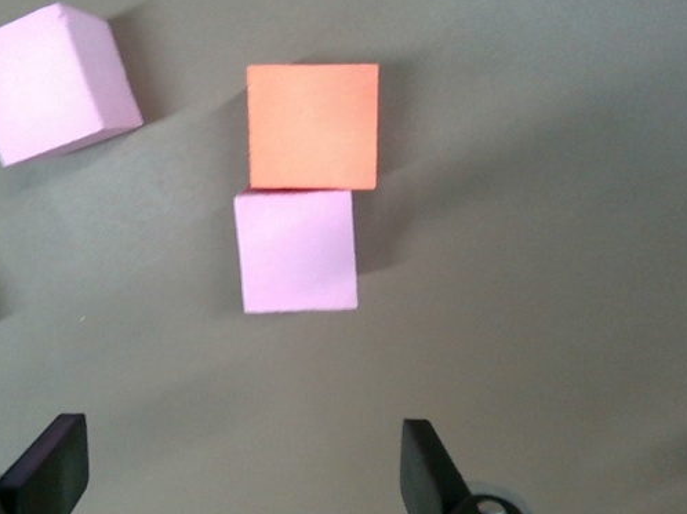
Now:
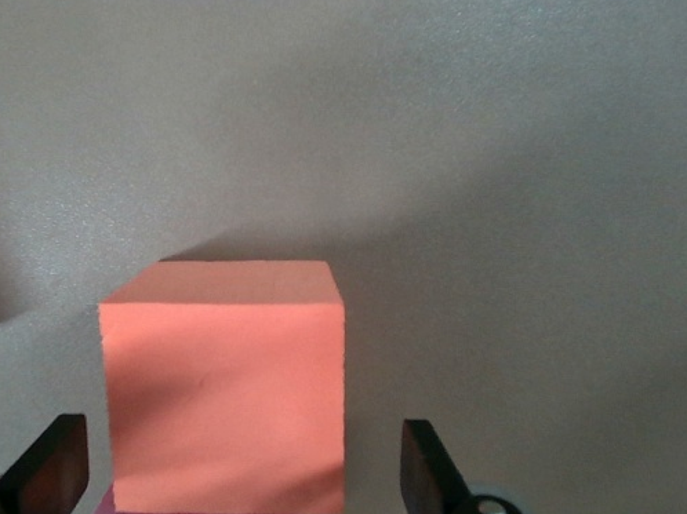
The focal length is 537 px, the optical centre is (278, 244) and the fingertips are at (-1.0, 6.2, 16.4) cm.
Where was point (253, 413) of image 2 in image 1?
[326, 129]
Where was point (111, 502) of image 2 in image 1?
[248, 183]
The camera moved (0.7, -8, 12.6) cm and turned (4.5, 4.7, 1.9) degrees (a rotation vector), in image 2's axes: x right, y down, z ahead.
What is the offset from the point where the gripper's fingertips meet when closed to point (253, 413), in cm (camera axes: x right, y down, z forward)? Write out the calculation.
Same point in image 1: (326, 129)
Lens distortion: small
With the camera's turn undone = (326, 129) rotated by (-4.5, -4.7, -1.9) degrees = (278, 172)
Parallax in y = 172 - 413 = -241 px
Pixels from centre = 172 - 244 = -72 px
Depth = (focal length · move down - pixels from centre · move ahead) / parallax = (537 · (-8) - (-72) · 12.6) / (-241) = (-4296 - (-907.2)) / (-241) = -3388.8 / (-241) = 14.1 cm
Right of the camera = (x - centre x) · depth / focal length = (253 - 278) · 14.1 / 537 = -0.7 cm
Down from the camera = (y - centre y) · depth / focal length = (413 - 244) · 14.1 / 537 = 4.4 cm
From the fingertips = (right, down, depth) - fingertips = (-0.7, 4.4, 14.1) - (-1.0, 6.2, 16.4) = (0.3, -1.8, -2.3) cm
Between the fingers? no
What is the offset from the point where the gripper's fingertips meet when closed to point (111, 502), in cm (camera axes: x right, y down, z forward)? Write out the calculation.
Same point in image 1: (248, 183)
Lens distortion: small
With the camera's turn undone = (248, 183) rotated by (-4.5, -4.7, -1.9) degrees = (202, 227)
Parallax in y = 227 - 502 = -275 px
Pixels from centre = 227 - 244 = -17 px
Depth = (focal length · move down - pixels from centre · move ahead) / parallax = (537 · (-8) - (-17) · 12.6) / (-275) = (-4296 - (-214.2)) / (-275) = -4081.8 / (-275) = 14.8 cm
Right of the camera = (x - centre x) · depth / focal length = (111 - 278) · 14.8 / 537 = -4.6 cm
Down from the camera = (y - centre y) · depth / focal length = (502 - 244) · 14.8 / 537 = 7.1 cm
From the fingertips = (right, down, depth) - fingertips = (-4.6, 7.1, 14.8) - (-1.0, 6.2, 16.4) = (-3.6, 0.9, -1.6) cm
Between the fingers? maybe
